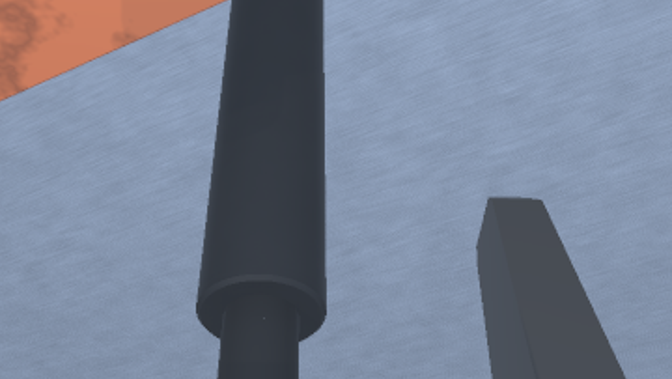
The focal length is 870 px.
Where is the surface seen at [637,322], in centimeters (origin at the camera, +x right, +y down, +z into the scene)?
(66.2, 29.0, 193.4)

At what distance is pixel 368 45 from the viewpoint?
1337 millimetres

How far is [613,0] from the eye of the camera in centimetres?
128.1

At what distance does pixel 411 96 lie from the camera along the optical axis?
1.418m

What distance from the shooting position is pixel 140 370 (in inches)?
81.01

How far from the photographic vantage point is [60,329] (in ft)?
6.307

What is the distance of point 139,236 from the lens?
1682 millimetres

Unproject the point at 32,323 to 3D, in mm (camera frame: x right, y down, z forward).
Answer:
(-659, 291, 1904)

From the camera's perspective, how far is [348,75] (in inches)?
54.44

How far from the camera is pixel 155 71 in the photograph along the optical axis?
137.1 cm

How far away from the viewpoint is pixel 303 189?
2.083 feet
